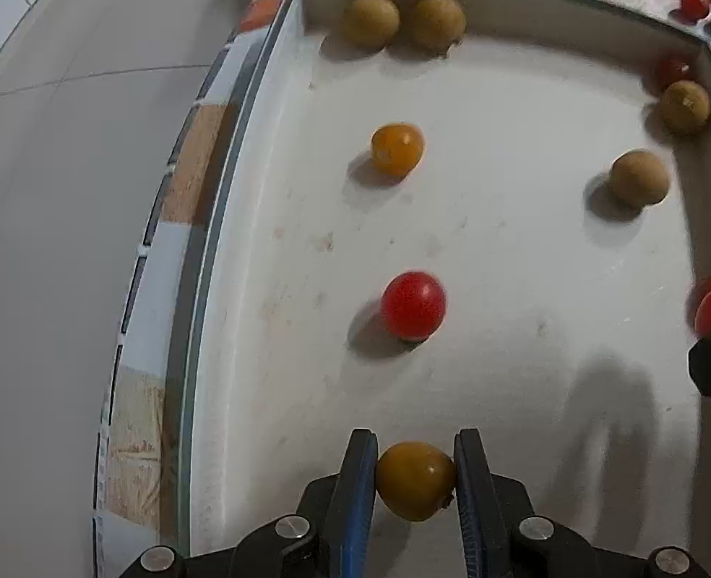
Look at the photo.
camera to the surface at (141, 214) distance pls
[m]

0.841

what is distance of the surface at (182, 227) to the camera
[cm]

18.2

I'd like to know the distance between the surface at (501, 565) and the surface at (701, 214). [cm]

18.4

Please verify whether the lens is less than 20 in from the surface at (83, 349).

no

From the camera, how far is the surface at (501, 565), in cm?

6.6

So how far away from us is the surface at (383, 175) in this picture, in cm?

17.4

